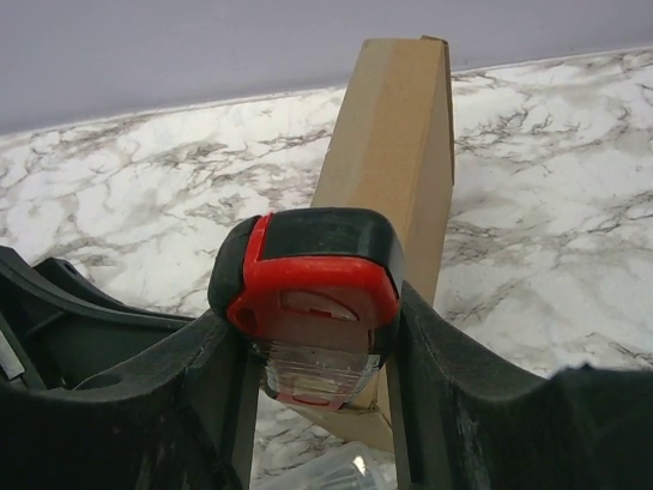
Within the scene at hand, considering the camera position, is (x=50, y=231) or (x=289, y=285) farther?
(x=50, y=231)

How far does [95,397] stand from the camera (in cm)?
6.5

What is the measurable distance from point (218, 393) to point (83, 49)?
2.024 feet

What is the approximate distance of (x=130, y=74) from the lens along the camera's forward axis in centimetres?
60.3

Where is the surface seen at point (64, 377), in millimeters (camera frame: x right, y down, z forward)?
(-102, 52, 187)

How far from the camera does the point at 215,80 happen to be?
1.993ft

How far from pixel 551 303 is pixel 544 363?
2.14 inches

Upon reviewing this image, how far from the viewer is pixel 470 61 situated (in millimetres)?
561

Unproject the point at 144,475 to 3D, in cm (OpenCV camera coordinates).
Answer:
(-2.3, 2.9, 6.0)

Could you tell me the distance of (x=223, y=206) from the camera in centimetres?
53.3

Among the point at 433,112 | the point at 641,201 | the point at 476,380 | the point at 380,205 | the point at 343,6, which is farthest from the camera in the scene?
the point at 343,6

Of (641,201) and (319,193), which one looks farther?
(641,201)

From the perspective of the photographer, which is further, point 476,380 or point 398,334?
point 398,334

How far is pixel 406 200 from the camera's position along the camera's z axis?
0.885 ft

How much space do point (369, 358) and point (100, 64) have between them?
60.9cm

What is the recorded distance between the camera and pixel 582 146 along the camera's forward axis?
1.556 ft

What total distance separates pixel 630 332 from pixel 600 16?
358 millimetres

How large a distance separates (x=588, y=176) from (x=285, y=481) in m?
0.399

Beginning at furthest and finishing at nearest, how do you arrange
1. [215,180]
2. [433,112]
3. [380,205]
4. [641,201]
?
[215,180] > [641,201] > [433,112] > [380,205]

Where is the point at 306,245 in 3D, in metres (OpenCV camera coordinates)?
(-0.004, 0.000, 0.089)

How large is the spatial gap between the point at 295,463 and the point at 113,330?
0.821 feet

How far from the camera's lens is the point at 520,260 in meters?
0.429

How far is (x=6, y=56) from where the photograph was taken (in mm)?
580
